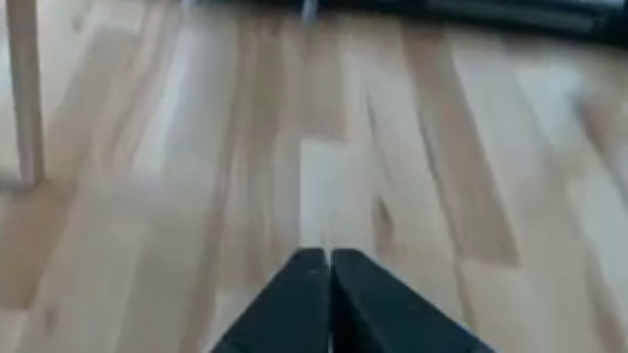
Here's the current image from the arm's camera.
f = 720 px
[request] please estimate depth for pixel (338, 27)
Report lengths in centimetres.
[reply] 63.4 cm
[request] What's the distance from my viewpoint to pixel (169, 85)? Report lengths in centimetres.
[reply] 51.8 cm
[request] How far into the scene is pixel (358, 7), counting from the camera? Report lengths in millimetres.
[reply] 658 mm
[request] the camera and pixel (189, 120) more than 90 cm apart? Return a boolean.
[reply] false
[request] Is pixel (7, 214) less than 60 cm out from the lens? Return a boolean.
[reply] true
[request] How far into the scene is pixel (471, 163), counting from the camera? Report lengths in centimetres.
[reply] 50.9 cm
